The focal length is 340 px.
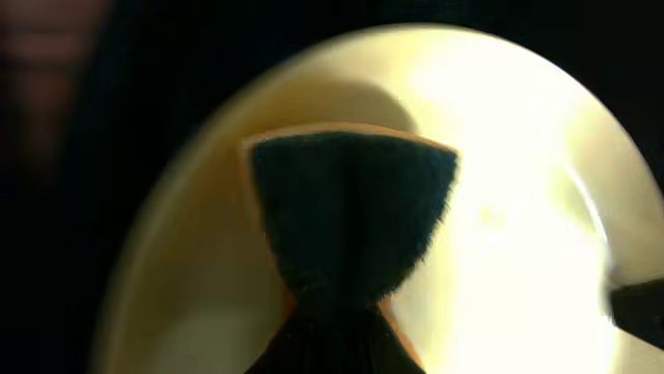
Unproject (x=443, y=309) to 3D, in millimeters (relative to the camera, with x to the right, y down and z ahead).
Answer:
(39, 43, 120)

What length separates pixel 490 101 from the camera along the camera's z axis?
0.413 ft

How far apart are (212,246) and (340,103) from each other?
62mm

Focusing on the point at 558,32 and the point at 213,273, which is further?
the point at 558,32

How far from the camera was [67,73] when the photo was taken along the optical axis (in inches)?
3.39

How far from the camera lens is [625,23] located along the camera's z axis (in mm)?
153

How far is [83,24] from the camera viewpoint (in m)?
0.09

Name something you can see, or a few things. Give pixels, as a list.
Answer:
- dark brush [348,222]

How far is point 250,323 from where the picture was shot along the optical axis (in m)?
0.10

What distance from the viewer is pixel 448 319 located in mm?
120

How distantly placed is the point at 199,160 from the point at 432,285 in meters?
0.09

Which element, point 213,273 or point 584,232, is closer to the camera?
point 213,273

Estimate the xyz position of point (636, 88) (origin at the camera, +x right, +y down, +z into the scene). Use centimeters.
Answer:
(13.8, -4.5, 15.3)

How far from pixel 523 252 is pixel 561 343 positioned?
3.7 cm

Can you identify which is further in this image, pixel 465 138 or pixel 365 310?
pixel 465 138

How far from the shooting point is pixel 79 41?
87 mm

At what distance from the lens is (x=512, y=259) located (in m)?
0.13
